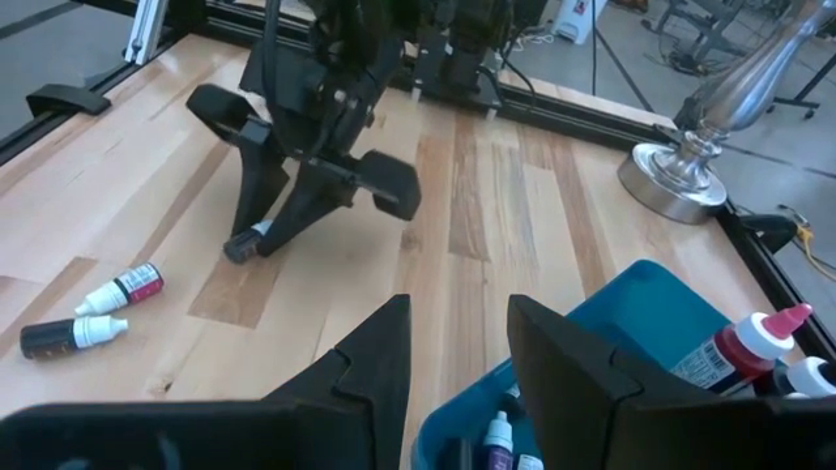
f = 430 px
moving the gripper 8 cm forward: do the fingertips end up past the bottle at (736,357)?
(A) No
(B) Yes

A

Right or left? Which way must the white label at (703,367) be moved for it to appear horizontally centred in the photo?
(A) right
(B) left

B

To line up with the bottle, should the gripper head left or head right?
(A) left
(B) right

B

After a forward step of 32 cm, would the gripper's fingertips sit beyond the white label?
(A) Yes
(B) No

A

